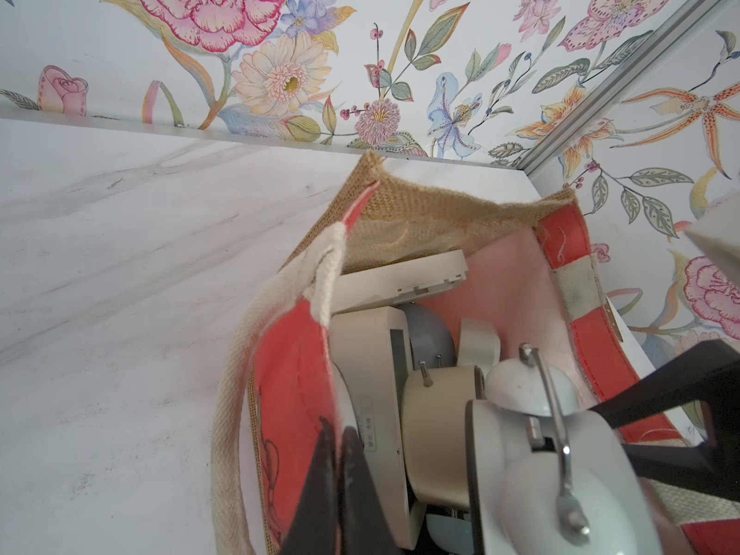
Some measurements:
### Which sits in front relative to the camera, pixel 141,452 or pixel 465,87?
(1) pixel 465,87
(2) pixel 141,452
2

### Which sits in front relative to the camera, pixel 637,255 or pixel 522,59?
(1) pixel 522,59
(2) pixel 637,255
1

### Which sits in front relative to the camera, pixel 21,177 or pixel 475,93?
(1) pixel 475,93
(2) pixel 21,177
2

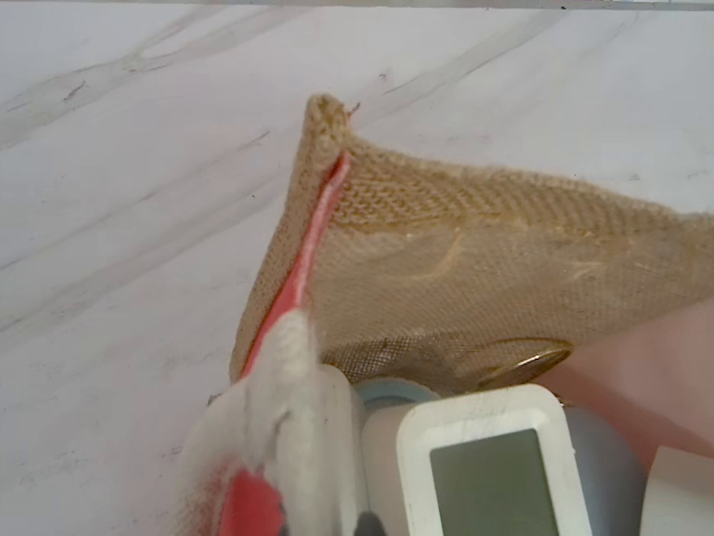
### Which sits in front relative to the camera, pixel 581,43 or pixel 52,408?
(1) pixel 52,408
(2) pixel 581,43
1

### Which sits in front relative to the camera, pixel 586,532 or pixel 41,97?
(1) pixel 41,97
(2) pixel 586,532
2

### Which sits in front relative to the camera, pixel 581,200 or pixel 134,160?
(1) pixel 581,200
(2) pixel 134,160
1

